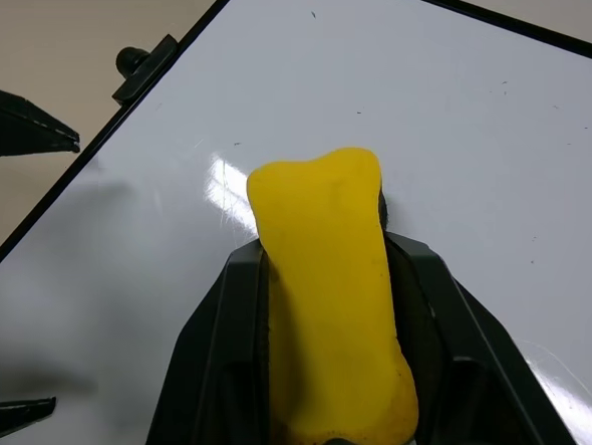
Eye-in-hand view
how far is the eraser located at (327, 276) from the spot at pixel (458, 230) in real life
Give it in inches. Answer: 1.8
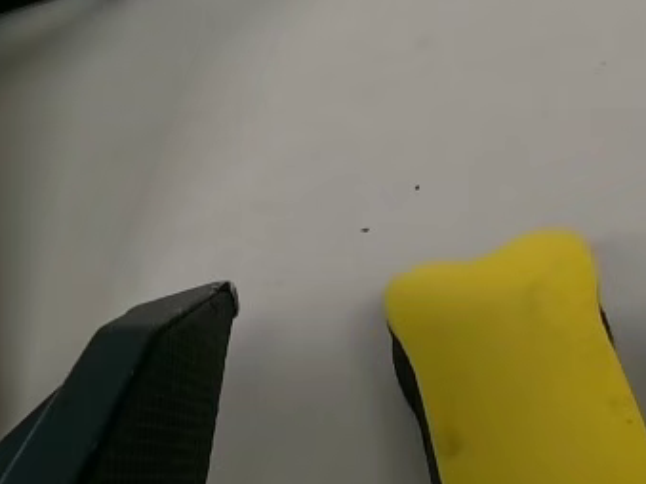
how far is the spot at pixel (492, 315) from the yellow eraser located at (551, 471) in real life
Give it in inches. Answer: 1.0
